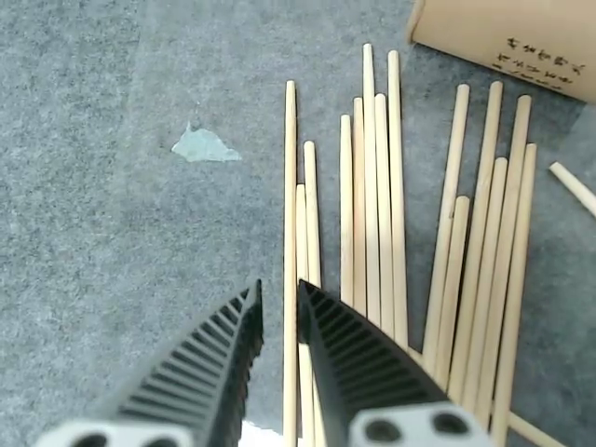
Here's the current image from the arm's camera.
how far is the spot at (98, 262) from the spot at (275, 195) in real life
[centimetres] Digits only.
9.9
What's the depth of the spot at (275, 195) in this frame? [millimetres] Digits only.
211
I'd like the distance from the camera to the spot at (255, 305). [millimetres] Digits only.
118
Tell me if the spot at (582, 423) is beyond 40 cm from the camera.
no
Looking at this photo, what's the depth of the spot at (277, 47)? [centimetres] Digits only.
23.1
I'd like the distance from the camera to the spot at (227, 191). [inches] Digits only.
8.5
